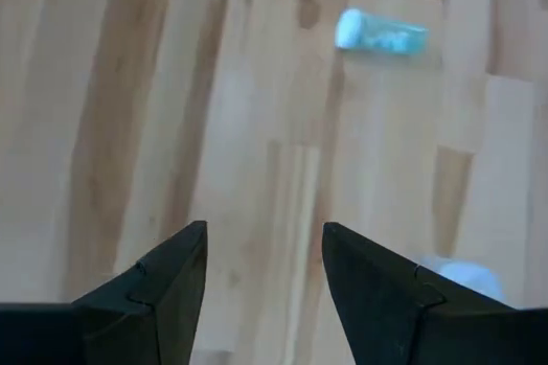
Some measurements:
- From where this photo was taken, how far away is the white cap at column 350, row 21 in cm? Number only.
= 24.7
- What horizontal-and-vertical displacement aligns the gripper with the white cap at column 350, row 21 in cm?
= right 7.0, up 8.0
